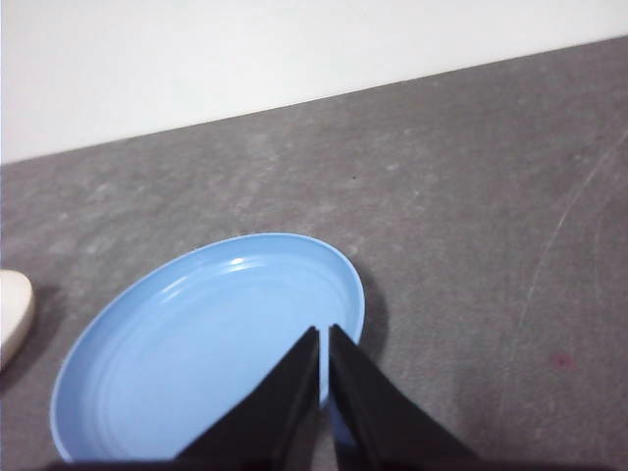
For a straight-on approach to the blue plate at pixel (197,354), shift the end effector 8 centimetres to the left and 11 centimetres down.
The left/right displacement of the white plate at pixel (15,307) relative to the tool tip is 26 centimetres to the left.
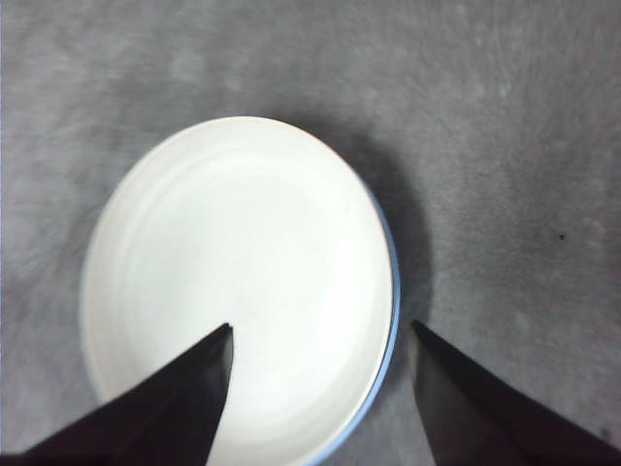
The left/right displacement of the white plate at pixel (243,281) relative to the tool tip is 5 centimetres to the left.
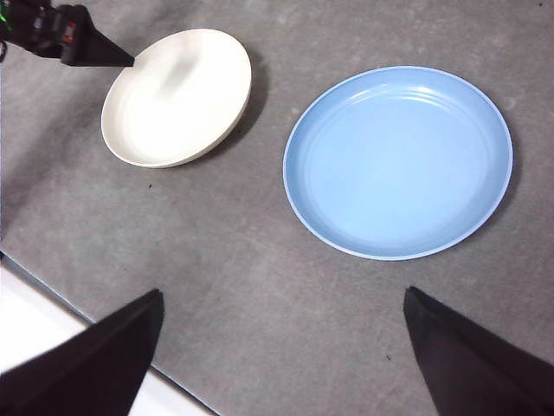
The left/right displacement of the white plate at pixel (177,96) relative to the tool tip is 13 centimetres to the left.
